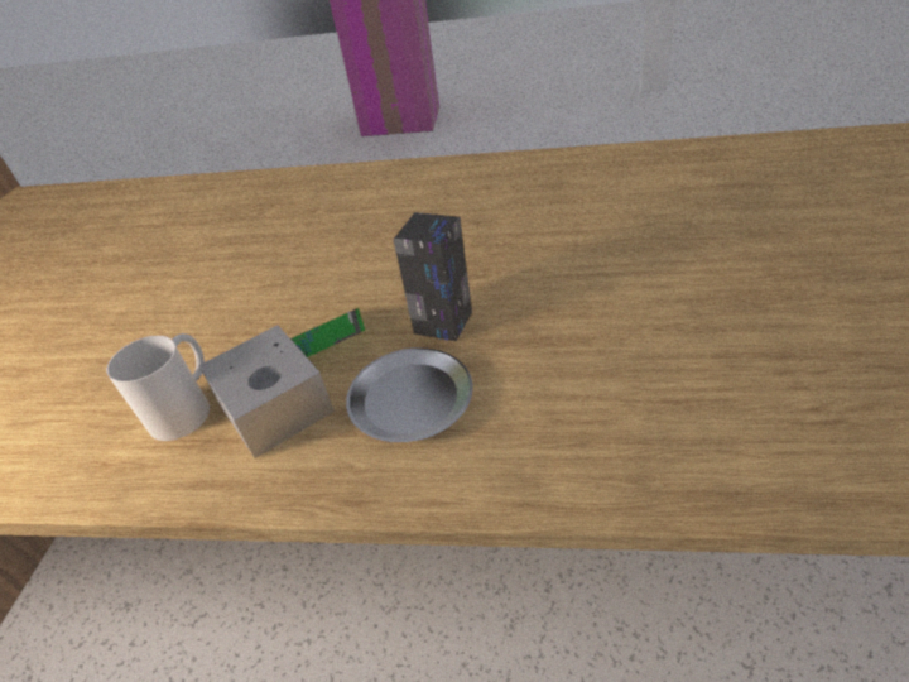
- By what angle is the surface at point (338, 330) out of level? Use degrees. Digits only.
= 90
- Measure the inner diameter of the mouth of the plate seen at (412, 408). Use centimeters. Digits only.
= 15.2
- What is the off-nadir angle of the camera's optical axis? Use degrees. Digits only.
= 48
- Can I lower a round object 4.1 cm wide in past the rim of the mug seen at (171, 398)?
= Yes
